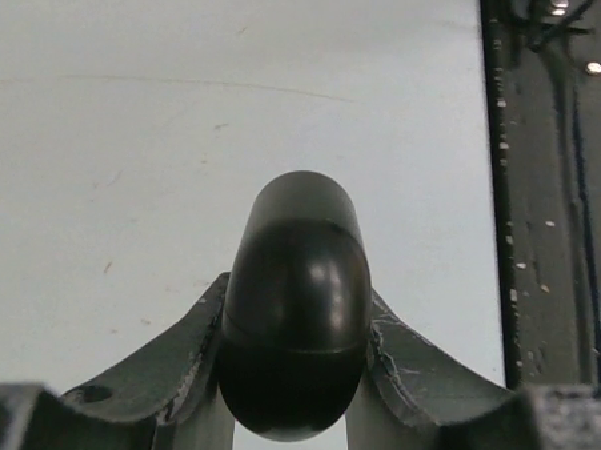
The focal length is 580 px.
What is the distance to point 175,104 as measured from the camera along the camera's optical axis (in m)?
0.358

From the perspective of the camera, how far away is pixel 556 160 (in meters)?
0.400

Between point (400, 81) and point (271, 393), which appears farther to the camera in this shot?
point (400, 81)

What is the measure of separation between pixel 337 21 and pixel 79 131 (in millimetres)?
188

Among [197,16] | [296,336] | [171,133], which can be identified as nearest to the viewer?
[296,336]

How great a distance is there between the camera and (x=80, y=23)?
0.358 meters

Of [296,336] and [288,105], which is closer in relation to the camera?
[296,336]

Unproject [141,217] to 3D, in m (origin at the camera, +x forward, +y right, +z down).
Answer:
(0.337, -0.093, -0.005)

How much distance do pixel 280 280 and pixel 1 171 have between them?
293mm

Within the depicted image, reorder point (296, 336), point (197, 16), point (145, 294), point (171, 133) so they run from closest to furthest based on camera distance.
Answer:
point (296, 336), point (145, 294), point (171, 133), point (197, 16)

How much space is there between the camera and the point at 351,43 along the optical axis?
39.4cm

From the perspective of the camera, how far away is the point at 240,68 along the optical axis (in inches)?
14.66

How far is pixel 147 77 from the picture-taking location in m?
0.358

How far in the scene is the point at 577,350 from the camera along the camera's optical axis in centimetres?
36.8

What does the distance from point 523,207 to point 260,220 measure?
32.4 centimetres

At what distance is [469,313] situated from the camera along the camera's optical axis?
363 mm

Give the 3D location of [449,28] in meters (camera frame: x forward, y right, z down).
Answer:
(0.413, 0.108, -0.143)

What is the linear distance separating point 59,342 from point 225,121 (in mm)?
162

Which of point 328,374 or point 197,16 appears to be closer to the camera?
point 328,374

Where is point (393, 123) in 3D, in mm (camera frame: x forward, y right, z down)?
(386, 63, -69)

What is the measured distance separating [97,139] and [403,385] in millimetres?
307

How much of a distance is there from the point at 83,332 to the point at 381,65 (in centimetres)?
25.6

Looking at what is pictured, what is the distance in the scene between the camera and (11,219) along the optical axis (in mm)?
322
